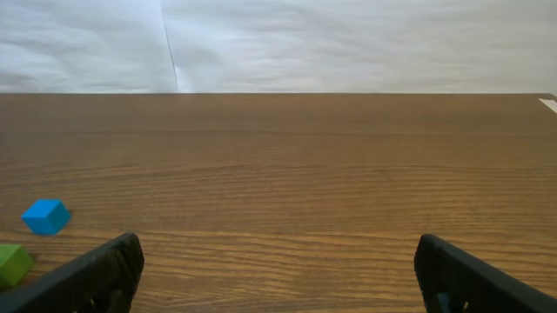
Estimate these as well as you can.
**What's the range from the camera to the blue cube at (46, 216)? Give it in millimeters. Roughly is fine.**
about 295mm

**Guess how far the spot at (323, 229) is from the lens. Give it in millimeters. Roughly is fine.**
about 308mm

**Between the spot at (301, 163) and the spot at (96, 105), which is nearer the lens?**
the spot at (301, 163)

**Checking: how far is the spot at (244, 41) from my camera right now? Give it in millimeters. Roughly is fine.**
about 551mm

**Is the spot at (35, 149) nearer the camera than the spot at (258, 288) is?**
no

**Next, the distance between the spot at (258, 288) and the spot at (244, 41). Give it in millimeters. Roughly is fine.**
about 457mm

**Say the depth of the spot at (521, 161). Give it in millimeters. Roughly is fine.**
about 405mm

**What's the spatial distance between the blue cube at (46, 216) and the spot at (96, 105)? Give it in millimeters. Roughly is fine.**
about 349mm

